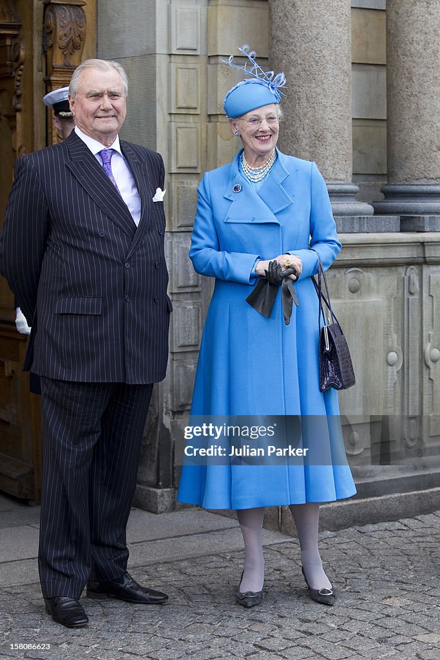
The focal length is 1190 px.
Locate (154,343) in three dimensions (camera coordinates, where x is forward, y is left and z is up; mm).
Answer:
(4586, 254, -54)

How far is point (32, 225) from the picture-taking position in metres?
4.44

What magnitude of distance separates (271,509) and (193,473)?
1165 mm

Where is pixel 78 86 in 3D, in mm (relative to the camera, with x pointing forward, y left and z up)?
(4441, 531, 910)

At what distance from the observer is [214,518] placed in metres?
6.25

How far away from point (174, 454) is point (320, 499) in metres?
1.72

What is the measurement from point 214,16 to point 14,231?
232 centimetres

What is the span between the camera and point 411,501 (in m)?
6.25

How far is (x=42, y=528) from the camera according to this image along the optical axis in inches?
179

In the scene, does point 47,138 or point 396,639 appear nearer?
point 396,639

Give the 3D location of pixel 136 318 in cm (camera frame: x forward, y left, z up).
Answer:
(449, 32, 4)

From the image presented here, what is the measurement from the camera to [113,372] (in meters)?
4.45

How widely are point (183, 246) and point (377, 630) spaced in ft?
8.29

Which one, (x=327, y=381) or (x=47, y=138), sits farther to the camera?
(x=47, y=138)

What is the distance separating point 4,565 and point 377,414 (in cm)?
212

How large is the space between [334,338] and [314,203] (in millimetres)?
555

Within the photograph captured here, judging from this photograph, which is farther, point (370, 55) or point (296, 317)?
point (370, 55)

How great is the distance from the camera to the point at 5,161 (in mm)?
6648

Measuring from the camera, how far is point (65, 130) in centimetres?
556

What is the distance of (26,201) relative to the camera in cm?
442

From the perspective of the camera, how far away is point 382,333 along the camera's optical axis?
6266 millimetres
